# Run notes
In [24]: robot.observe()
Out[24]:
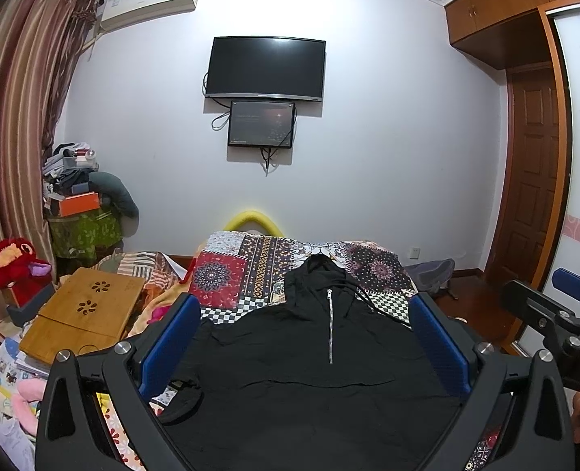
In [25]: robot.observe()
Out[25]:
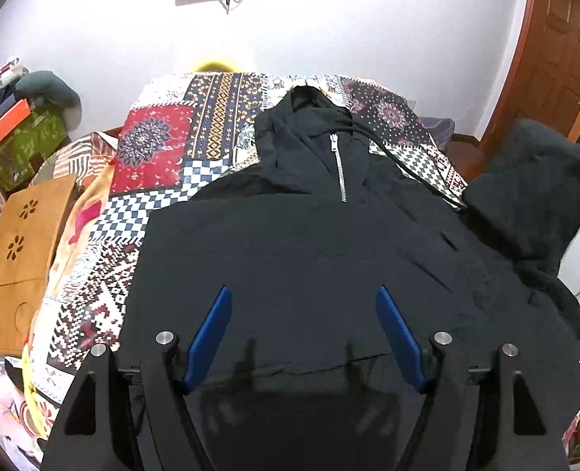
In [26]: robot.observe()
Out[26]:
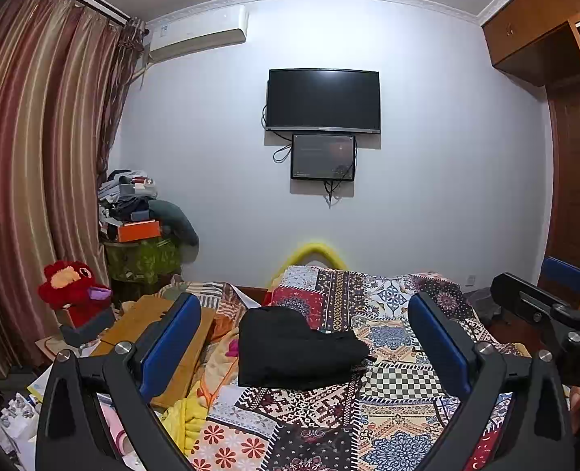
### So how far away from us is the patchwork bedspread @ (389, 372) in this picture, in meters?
0.47

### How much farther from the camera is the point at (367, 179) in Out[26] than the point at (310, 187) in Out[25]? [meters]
1.20

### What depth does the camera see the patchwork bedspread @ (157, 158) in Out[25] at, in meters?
0.37

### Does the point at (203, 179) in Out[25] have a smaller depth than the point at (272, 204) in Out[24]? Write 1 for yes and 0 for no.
1

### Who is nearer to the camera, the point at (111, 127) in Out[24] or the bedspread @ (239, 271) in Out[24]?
bedspread @ (239, 271) in Out[24]

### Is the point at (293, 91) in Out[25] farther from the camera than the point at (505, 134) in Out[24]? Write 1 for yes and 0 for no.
0

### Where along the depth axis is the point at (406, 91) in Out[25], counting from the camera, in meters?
1.28

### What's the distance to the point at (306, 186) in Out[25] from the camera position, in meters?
0.30

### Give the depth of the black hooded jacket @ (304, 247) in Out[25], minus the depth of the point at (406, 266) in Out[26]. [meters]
-1.32

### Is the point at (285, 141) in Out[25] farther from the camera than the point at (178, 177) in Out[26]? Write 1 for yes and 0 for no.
0

